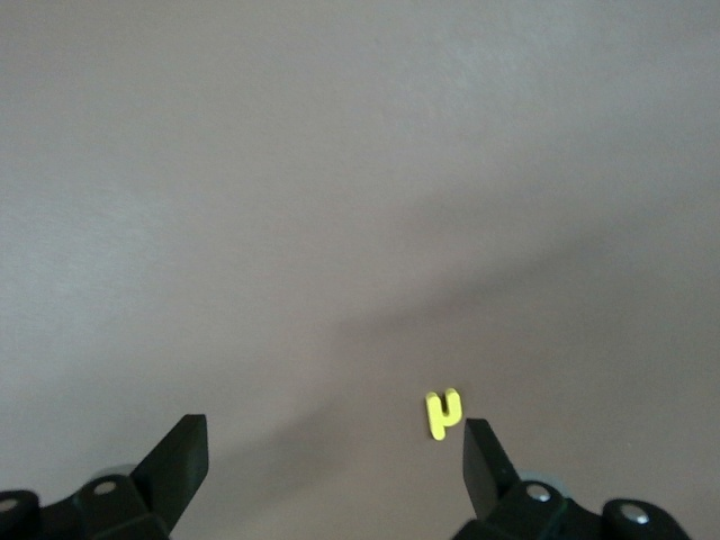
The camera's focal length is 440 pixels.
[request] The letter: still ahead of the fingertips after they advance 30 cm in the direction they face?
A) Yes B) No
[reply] B
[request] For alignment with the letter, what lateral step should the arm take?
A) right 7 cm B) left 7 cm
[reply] A
